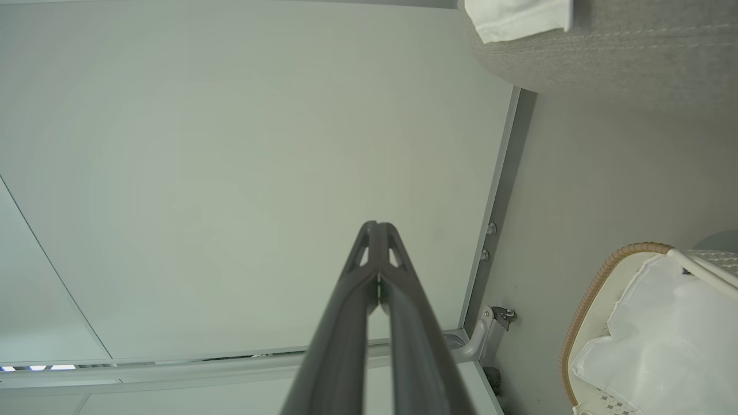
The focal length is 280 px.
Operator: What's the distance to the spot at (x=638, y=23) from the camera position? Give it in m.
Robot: 0.146 m.
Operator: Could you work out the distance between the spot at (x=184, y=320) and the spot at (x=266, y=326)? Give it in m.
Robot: 0.255 m.
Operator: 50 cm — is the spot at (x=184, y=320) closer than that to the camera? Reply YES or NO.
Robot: NO.
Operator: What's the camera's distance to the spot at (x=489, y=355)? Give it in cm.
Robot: 96.7 cm.
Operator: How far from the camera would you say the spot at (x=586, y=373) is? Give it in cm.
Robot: 42.2 cm.
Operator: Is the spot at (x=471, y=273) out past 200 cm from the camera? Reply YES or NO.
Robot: NO.
